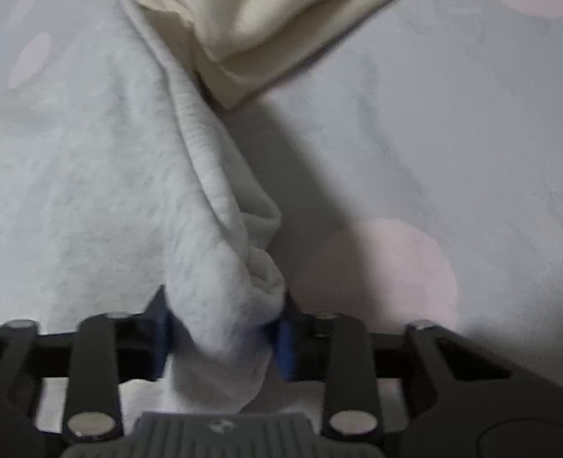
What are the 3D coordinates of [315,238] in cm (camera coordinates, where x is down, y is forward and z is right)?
(0.4, 19.4, 1.5)

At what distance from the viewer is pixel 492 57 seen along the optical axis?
0.563 feet

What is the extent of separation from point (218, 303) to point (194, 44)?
5.83 inches

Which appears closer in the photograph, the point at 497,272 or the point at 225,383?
the point at 225,383

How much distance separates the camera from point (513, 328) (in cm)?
14.6

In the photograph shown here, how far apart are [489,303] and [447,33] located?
4.76 inches

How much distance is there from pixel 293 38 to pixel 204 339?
15.7 centimetres

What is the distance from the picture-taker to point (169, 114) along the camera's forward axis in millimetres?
143

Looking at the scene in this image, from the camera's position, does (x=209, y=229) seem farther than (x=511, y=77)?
No

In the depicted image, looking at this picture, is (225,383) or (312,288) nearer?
(225,383)

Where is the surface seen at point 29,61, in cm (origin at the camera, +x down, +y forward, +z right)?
(-15.6, 35.0, -23.6)

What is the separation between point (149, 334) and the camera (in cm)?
9.7

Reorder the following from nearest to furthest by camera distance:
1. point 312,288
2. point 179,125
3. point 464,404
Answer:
1. point 464,404
2. point 179,125
3. point 312,288

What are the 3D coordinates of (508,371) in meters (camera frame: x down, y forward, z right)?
(0.028, 0.074, 0.044)

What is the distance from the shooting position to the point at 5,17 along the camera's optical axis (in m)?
0.429

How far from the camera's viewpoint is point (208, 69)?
8.36 inches

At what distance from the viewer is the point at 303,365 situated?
97 millimetres

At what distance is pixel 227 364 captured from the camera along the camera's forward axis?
11.5 cm

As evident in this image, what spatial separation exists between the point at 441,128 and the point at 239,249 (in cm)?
11.0

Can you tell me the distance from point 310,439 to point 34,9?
0.499 m

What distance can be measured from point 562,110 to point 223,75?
16.2 centimetres

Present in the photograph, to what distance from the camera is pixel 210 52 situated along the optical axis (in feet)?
0.633

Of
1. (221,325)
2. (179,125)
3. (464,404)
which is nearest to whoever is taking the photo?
(464,404)
